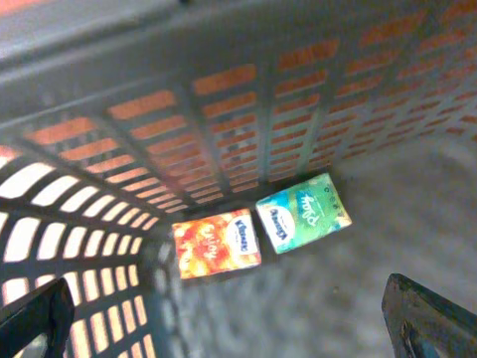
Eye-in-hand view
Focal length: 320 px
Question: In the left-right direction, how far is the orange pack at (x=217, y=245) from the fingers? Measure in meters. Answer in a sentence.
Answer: To line the gripper up with the orange pack at (x=217, y=245), it needs to move 0.012 meters left.

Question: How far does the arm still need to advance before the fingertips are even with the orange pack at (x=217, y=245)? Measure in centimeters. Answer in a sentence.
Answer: Moving straight along its axis, the tool tip reaches the level of the orange pack at (x=217, y=245) after 17.0 centimeters.

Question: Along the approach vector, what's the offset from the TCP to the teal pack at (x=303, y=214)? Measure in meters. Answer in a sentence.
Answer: The forward offset of the teal pack at (x=303, y=214) from the gripper's fingertips along the tool axis is 0.180 meters.

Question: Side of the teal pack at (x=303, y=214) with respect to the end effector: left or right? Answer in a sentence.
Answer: For alignment with the teal pack at (x=303, y=214), the direction of travel is right.

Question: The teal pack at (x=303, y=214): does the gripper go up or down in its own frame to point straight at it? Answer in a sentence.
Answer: In the gripper's frame, the vertical direction toward the teal pack at (x=303, y=214) is down.

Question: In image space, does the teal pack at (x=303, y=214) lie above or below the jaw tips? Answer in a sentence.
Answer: The teal pack at (x=303, y=214) appears above the jaw tips in the frame.

